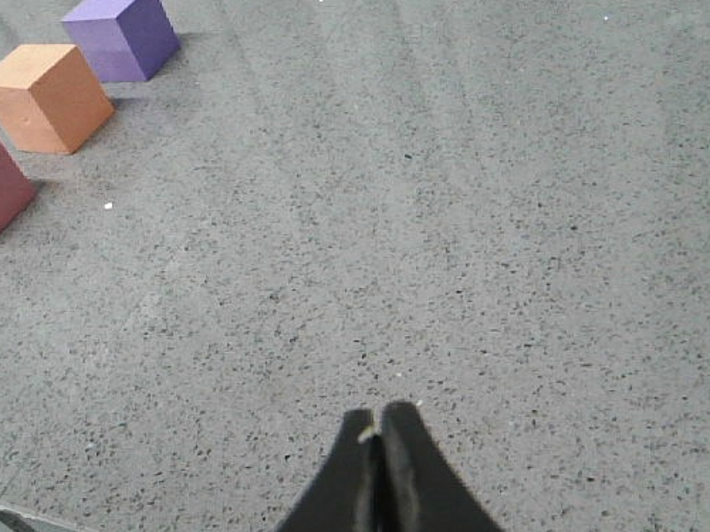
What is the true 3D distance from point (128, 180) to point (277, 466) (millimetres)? 278 millimetres
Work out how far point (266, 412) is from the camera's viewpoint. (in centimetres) 34.0 centimetres
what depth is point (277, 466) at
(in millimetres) 318 millimetres
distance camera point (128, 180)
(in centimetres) 51.2 centimetres
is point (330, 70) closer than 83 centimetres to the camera Yes
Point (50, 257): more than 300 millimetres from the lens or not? Yes
